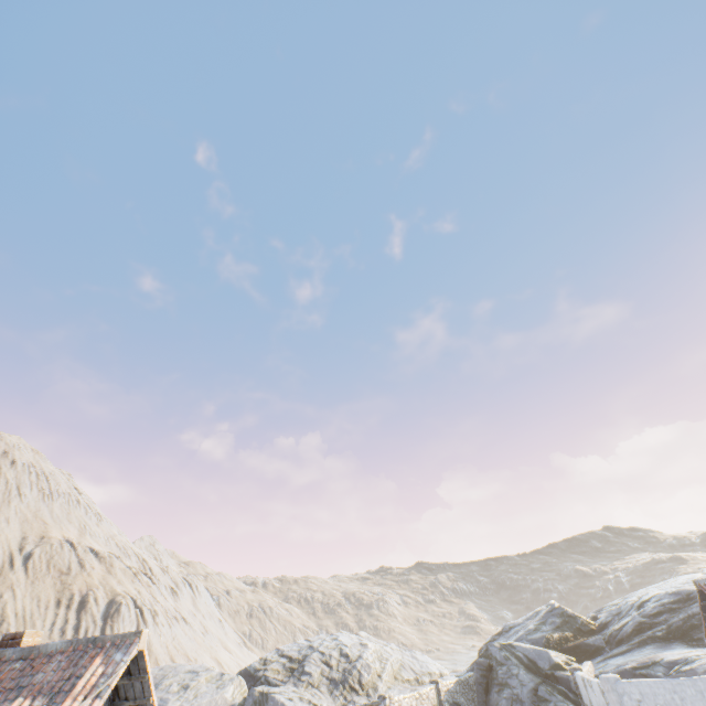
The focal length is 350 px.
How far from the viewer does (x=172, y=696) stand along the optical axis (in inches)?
886

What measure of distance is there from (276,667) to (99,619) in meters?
30.2

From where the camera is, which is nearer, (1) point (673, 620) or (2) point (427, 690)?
(2) point (427, 690)

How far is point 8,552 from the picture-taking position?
4784 cm

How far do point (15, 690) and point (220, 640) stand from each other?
8011 centimetres

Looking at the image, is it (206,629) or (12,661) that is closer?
(12,661)

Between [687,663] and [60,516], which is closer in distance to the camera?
[687,663]

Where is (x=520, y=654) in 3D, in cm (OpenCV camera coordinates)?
(1172, 2115, 2475)

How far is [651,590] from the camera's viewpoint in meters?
30.2

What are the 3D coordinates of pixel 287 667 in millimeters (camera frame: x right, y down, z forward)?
(-5157, 24744, 27734)

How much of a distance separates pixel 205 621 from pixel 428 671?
60353mm

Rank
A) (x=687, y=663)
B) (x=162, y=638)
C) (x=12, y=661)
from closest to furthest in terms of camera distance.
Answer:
(x=12, y=661)
(x=687, y=663)
(x=162, y=638)

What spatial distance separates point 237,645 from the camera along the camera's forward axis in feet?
238

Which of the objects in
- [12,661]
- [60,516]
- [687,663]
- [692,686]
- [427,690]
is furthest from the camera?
[60,516]

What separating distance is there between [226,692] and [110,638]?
76.9ft

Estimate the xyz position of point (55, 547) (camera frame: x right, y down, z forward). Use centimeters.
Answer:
(-4400, 2882, 5225)

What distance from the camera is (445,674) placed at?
30109 millimetres

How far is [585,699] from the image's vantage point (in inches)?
762

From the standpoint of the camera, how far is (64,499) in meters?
70.1

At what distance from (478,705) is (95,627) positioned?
42.9 m

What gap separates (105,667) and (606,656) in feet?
111

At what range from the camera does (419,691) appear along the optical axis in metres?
22.2

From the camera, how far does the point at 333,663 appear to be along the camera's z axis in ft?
91.9
